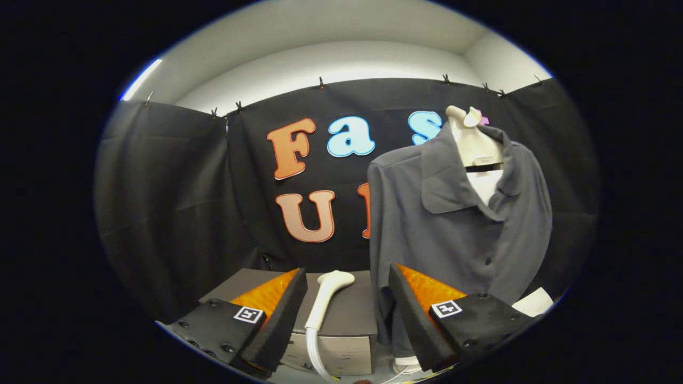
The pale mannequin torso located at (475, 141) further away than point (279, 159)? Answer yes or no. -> no
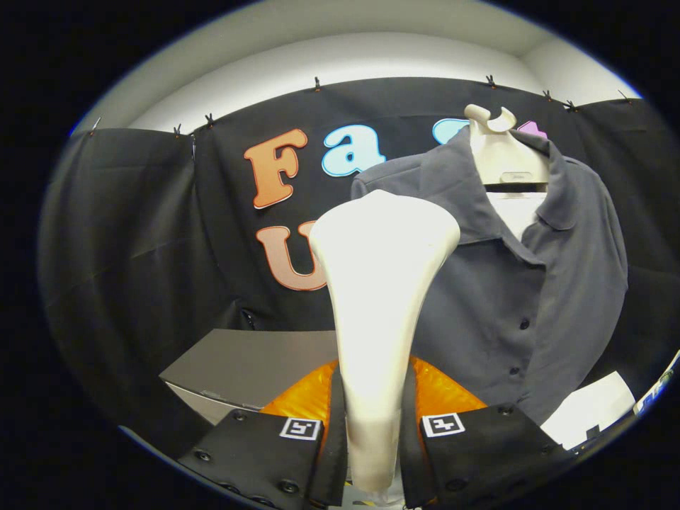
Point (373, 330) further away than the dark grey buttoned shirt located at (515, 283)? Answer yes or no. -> no
